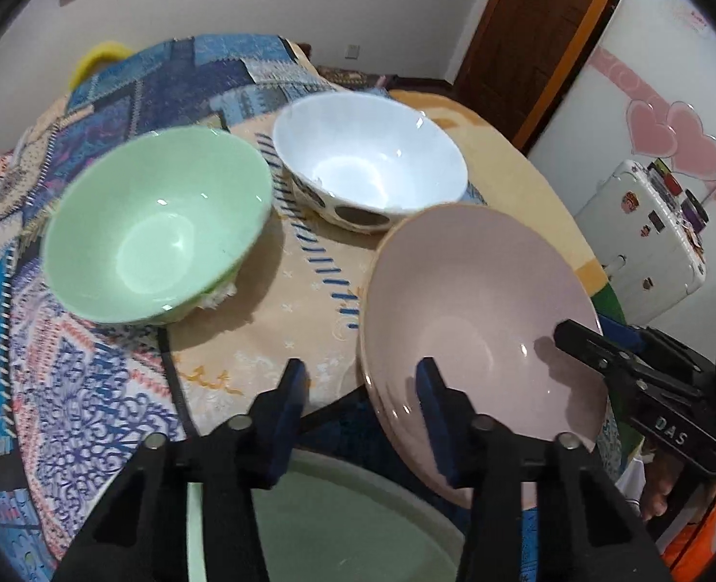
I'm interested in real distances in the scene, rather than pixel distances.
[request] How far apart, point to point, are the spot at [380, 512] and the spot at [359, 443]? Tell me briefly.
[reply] About 0.036 m, straight-line.
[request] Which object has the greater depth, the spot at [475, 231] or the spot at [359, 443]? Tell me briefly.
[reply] I think the spot at [475, 231].
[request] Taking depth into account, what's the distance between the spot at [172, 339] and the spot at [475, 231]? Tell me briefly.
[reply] My estimate is 0.175 m.
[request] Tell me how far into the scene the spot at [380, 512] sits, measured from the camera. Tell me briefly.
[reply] Around 0.098 m.
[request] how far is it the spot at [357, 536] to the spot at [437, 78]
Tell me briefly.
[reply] They're about 2.416 m apart.
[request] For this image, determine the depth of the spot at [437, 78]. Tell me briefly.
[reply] Close to 1.733 m.
